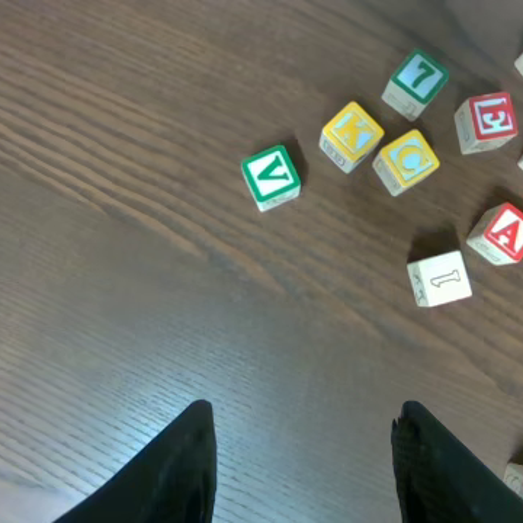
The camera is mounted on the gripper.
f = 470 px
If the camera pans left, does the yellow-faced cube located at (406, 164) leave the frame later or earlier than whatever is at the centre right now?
Earlier
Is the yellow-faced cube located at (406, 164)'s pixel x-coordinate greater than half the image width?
Yes
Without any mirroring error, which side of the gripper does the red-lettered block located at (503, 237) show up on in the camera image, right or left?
Right
